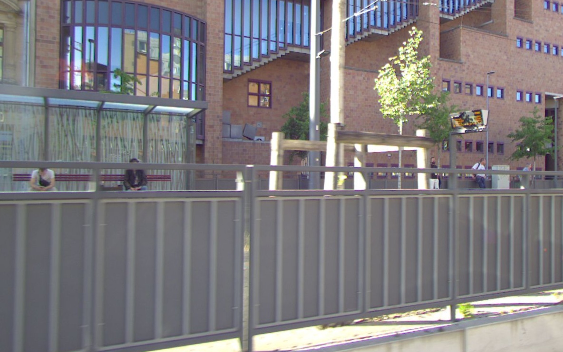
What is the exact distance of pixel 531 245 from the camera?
132 inches

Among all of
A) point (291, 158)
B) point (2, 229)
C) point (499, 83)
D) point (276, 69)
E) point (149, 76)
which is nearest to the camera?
point (2, 229)

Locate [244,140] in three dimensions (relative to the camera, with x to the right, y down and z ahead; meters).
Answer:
(-2.27, -2.17, 29.45)

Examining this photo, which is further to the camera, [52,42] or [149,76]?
[149,76]

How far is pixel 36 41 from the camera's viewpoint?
2404 centimetres

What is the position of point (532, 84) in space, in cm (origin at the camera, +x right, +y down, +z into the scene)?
(2202, -773, 3914)

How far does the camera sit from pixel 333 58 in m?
3.51

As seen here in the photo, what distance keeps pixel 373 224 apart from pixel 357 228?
0.12 m

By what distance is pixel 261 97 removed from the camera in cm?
3332

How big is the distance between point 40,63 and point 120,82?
4.92 m

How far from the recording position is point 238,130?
29283mm

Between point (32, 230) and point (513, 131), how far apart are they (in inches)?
1363

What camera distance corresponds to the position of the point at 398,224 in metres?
2.86

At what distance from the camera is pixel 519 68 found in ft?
126

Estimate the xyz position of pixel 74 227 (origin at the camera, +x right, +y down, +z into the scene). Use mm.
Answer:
(-4422, 1055, 10589)

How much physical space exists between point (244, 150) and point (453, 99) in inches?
679

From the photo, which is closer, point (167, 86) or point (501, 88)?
point (167, 86)

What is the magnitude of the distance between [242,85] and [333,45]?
96.0 feet

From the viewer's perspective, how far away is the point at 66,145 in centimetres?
1280

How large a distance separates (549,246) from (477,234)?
0.77 meters

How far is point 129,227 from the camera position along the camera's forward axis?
10784mm

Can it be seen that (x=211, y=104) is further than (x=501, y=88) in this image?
No

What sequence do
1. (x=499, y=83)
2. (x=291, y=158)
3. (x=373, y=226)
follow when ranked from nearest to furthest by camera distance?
1. (x=373, y=226)
2. (x=291, y=158)
3. (x=499, y=83)
